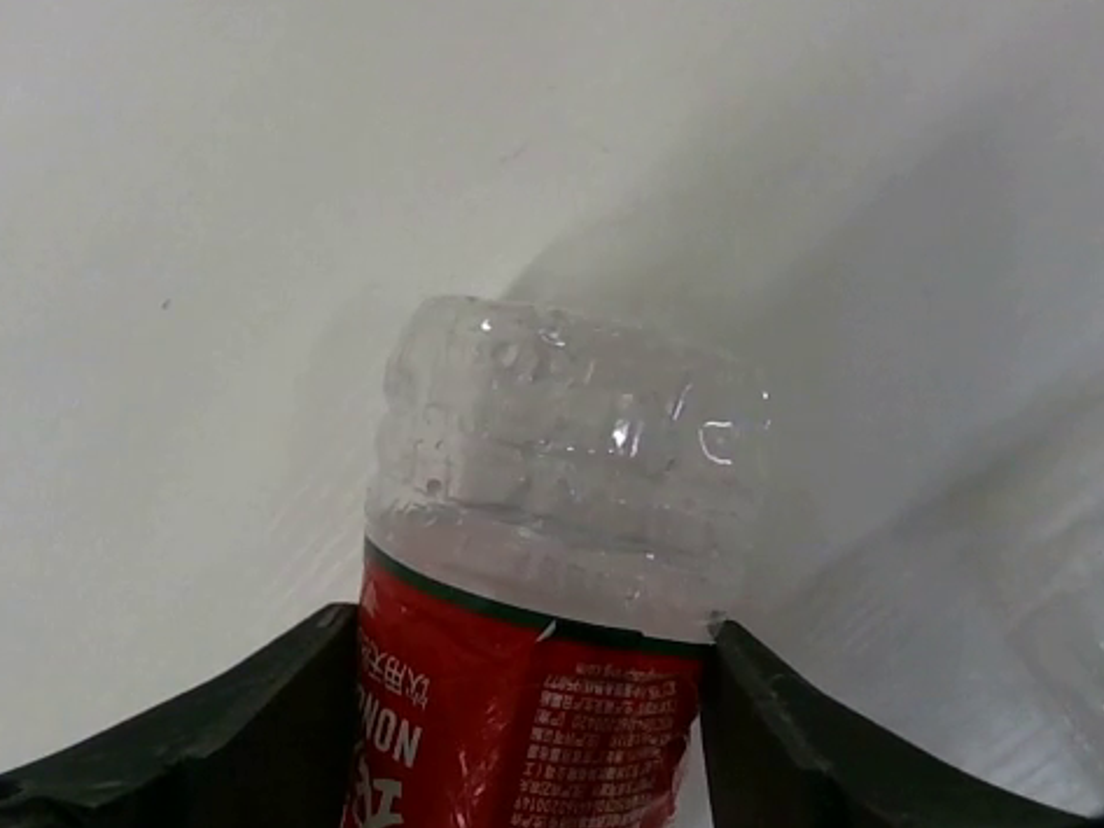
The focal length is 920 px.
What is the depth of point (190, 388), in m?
0.19
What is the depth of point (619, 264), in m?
0.17
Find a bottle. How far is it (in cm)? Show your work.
Position in the image: (570, 476)
Endpoints: (360, 682), (688, 729)
Size in pixels = √((688 − 360)² + (729 − 682)²) = 331 px
Actual size ≈ 4.8 cm
Depth = focal length × actual size / size in pixels = 920 × 4.8 / 331 = 13.3 cm
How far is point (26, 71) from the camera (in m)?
0.19
